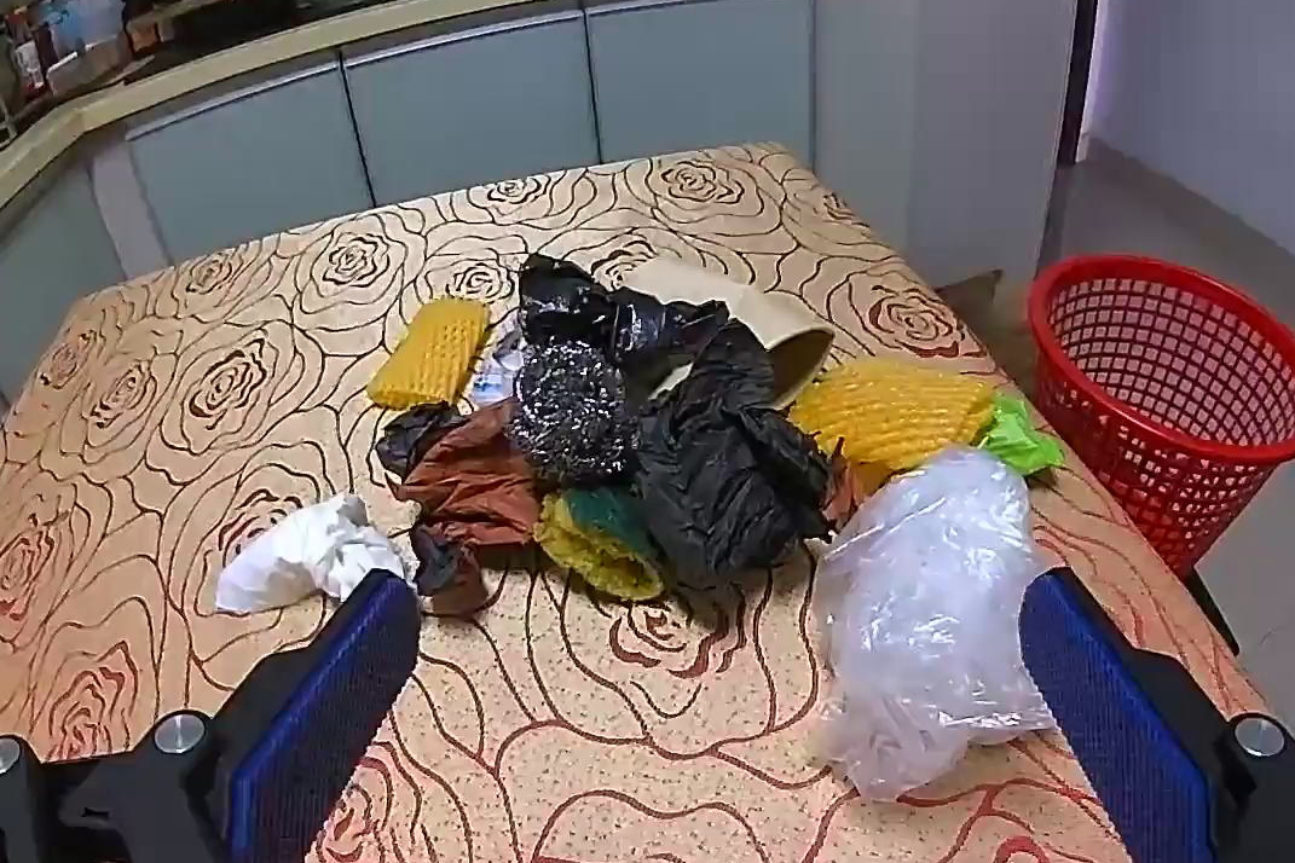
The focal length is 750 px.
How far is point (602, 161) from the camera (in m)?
1.139
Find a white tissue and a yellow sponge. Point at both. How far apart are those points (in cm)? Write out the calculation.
White tissue: at (329, 549), depth ≈ 25.0 cm
Yellow sponge: at (894, 412), depth ≈ 28.5 cm
Difference in the image plane ≈ 22.1 cm
Depth difference = 28.5 - 25.0 = 3.5 cm
Straight-line distance = sqrt(difference in the image plane^2 + depth difference^2) = sqrt(22.1^2 + 3.5^2) = 22.4 cm
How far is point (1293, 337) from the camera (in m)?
0.383
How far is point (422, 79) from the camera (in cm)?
95.3
